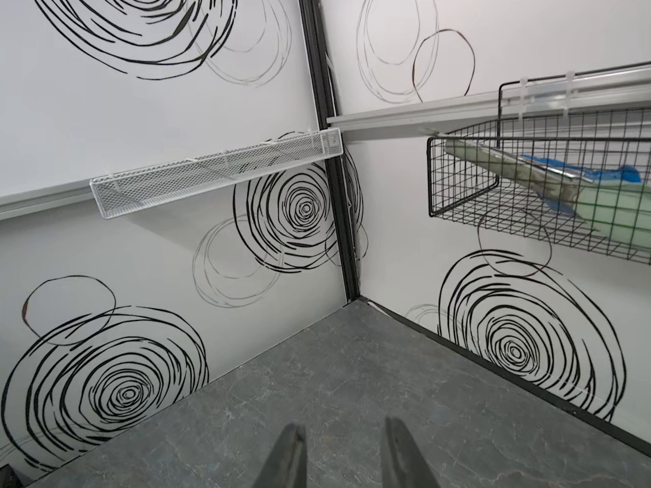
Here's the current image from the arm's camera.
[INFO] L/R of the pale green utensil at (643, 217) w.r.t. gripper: Right.
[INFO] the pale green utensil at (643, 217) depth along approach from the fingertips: 0.162 meters.
